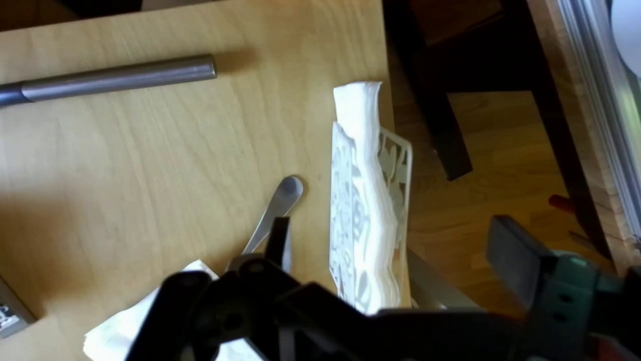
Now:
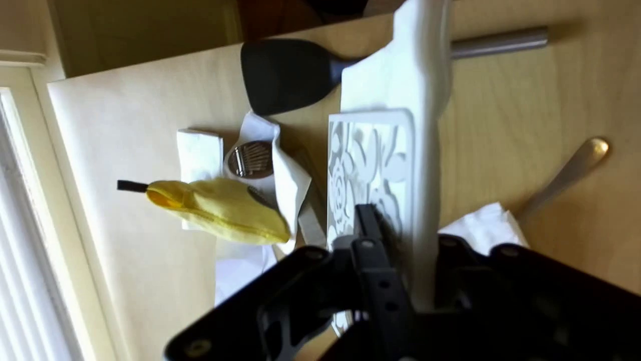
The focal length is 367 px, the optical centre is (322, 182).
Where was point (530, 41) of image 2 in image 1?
[197, 73]
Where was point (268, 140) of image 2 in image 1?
out of view
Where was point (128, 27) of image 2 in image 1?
out of view
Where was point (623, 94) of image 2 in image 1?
[307, 129]
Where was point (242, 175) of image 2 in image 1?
out of view
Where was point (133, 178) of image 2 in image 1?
out of view
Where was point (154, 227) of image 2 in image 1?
out of view
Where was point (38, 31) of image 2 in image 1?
out of view
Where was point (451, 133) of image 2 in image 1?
[141, 180]
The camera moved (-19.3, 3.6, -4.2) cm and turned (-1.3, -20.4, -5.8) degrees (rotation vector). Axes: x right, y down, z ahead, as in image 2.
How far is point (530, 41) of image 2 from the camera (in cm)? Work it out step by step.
In image 1: (197, 73)
Lens distortion: small
Without the rotation = (197, 73) rotated by (1.3, 20.4, 5.8) degrees = (343, 64)
Disparity in x = 343 - 530 = -187 px
Pixels from centre = 343 - 322 = 21 px
Depth = (focal length * move right - pixels from centre * move ahead) / disparity = (367 * (-19.3) - 21 * (-4.2)) / (-187) = (-7083.1 - (-88.2)) / (-187) = -6994.9 / (-187) = 37.4 cm
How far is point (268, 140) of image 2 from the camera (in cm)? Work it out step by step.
In image 1: out of view, so can't triangulate
Estimated depth: about 50.3 cm
